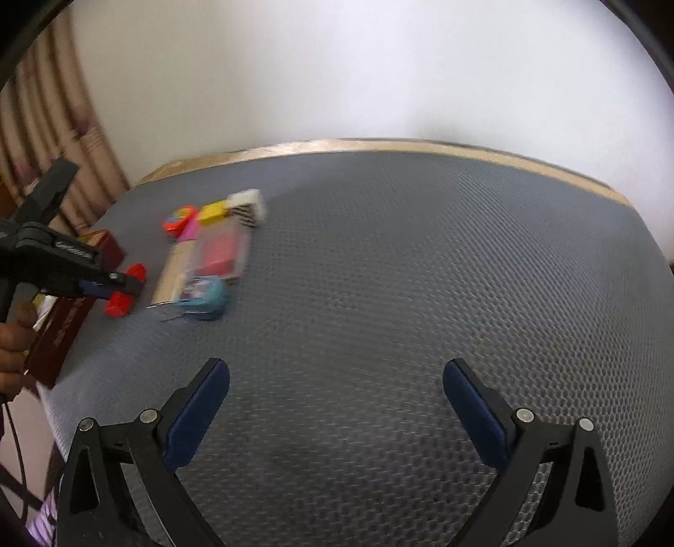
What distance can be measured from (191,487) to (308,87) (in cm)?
51.7

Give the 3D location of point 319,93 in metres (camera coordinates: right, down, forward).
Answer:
(-0.033, -0.326, 0.349)

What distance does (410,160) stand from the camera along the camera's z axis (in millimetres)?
276

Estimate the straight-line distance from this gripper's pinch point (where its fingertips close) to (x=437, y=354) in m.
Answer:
0.053

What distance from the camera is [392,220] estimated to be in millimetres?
210

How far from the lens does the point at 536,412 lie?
0.098 meters

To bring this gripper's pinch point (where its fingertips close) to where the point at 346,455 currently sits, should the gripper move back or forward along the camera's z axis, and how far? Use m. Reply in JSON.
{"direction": "back", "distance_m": 0.022}

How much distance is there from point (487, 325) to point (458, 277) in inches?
1.57

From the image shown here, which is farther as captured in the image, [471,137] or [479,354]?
[471,137]

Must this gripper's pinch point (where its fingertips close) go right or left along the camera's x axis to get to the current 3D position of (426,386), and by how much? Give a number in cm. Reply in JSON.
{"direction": "right", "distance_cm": 4.4}

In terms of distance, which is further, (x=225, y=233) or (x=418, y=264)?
(x=225, y=233)

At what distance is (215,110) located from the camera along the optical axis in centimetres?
41.4

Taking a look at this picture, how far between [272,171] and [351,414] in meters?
0.308

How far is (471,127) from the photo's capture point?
316 millimetres

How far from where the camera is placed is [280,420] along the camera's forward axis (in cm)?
12.3

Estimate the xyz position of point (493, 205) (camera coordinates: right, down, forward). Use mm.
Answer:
(144, -75, 204)

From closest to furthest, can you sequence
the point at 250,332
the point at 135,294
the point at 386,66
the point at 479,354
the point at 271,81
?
1. the point at 479,354
2. the point at 250,332
3. the point at 135,294
4. the point at 386,66
5. the point at 271,81

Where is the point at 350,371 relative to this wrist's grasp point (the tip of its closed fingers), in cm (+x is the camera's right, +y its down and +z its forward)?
(0.5, 1.0, 0.7)

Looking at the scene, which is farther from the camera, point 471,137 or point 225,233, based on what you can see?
point 471,137

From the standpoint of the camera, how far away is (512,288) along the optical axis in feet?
0.489

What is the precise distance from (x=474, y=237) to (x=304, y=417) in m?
0.176

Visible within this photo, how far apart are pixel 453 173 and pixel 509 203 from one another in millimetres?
72

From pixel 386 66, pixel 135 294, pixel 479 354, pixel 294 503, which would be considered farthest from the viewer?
pixel 386 66

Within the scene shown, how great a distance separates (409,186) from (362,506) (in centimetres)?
25.9

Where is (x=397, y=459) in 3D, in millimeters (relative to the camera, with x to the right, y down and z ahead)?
(28, 82, 102)

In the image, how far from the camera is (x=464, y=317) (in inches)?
5.67

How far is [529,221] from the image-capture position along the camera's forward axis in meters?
0.186
